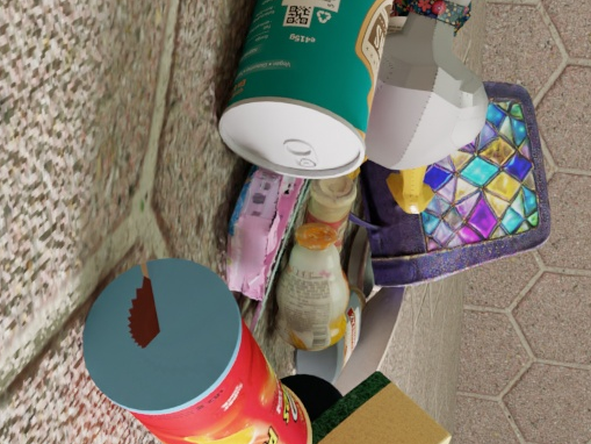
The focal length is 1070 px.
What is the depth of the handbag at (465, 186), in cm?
113.0
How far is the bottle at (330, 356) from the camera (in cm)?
109.4
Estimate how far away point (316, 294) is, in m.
0.880
